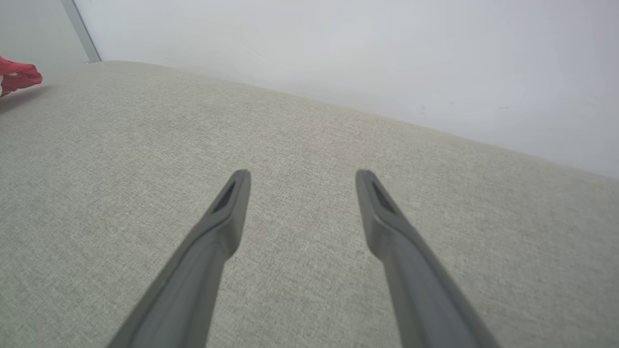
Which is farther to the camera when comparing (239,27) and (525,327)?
(239,27)

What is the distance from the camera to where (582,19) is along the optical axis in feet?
0.987

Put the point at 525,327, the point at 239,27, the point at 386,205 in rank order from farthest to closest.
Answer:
the point at 239,27
the point at 525,327
the point at 386,205

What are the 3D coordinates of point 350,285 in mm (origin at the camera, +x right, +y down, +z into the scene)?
(25, 67, 165)

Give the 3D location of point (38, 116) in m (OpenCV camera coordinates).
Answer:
(-0.346, -0.073, 0.312)

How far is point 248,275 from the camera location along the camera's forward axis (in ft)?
0.554

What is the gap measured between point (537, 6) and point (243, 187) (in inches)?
16.93

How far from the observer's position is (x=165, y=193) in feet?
0.708

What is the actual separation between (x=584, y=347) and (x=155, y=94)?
0.475 m

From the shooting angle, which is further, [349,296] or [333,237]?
[333,237]

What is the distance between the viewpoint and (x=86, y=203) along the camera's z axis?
207 mm

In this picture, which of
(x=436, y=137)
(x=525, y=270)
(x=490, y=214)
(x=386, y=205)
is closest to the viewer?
(x=386, y=205)

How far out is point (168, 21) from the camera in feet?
1.925

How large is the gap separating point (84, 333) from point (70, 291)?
0.032 meters

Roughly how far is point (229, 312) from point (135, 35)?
2.633 ft

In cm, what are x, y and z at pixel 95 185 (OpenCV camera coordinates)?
(-18.7, 1.0, 22.2)

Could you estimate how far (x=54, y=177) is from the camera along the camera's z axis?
0.229 m

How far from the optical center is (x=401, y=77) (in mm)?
439

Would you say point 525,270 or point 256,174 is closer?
point 525,270

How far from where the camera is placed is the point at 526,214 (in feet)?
0.690

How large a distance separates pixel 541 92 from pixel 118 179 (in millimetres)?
527

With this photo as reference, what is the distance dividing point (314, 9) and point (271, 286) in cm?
43.8

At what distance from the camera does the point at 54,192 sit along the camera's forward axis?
21.6 cm
